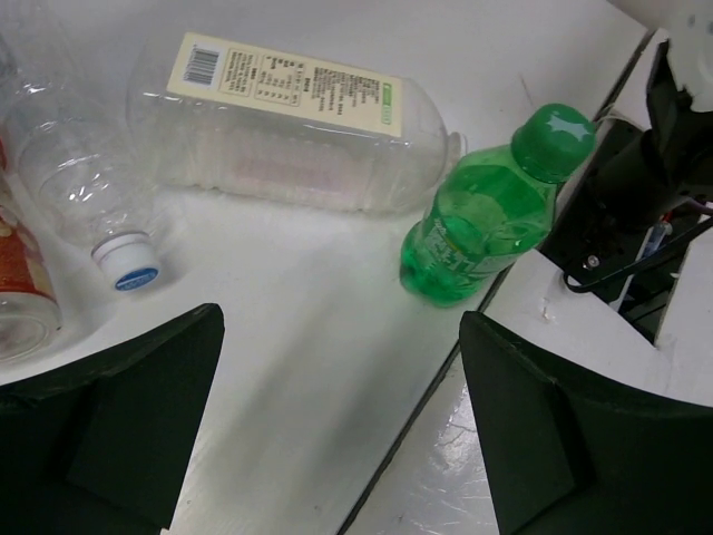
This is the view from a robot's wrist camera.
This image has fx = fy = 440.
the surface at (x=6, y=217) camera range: 0.23m
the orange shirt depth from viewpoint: No orange shirt visible
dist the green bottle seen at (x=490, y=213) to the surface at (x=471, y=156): 0.03m
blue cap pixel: (x=136, y=276)
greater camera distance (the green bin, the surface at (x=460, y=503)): No green bin visible
